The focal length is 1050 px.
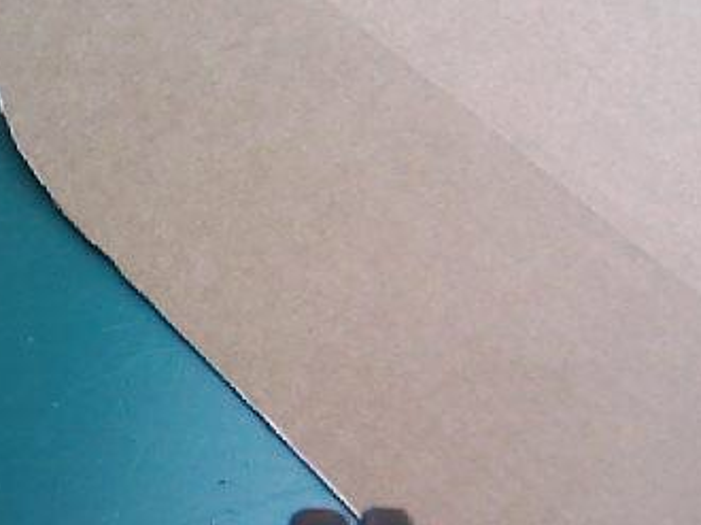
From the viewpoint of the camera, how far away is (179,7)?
1.148 ft

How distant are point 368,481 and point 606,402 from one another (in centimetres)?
6.8

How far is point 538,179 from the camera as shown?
0.315 metres

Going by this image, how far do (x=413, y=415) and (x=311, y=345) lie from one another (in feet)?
0.114

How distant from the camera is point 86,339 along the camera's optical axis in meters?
0.290

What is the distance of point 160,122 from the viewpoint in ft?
1.075

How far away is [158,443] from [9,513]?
4.1cm

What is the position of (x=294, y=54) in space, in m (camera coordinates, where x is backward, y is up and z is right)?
(-0.334, 0.066, -0.018)

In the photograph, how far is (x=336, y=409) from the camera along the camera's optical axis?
278 mm

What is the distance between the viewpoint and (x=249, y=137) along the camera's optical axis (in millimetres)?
325

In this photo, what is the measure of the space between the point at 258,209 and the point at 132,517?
9.8cm

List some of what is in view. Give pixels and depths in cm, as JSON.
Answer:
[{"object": "box", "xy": [551, 273], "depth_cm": 30.0}]

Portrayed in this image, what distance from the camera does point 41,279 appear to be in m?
0.300

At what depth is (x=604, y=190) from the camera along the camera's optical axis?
1.040 ft

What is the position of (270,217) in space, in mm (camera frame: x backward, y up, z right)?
(-310, 13, -24)
